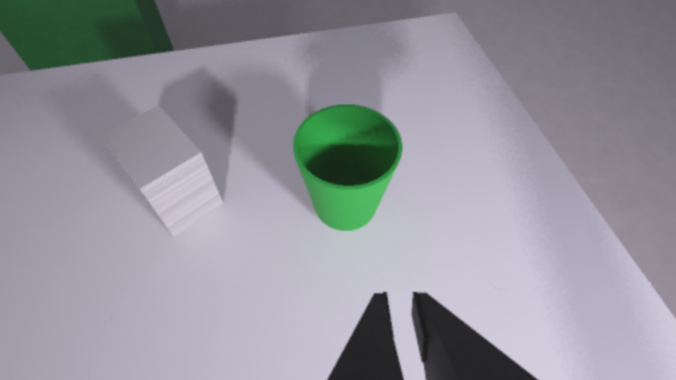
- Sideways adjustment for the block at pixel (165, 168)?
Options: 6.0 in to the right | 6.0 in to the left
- 6.0 in to the left
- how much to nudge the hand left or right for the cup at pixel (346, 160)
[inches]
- 0.6 in to the left.
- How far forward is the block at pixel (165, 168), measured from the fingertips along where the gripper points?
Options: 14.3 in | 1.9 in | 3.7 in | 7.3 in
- 7.3 in
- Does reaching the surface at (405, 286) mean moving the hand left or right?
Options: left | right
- right
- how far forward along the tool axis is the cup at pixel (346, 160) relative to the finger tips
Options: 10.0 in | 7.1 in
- 10.0 in
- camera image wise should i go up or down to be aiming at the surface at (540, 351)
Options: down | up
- down
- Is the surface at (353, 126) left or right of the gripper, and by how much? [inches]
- 0.3 in to the left.
